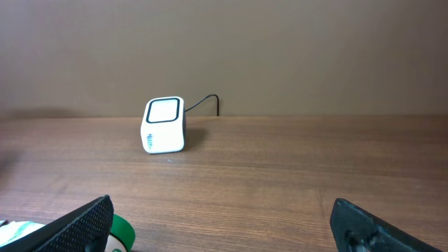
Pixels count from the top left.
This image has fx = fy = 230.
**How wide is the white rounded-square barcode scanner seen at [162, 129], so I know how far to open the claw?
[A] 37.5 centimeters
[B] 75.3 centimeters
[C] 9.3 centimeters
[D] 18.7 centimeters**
C

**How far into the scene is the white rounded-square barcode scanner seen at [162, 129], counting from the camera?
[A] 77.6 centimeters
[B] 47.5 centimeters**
B

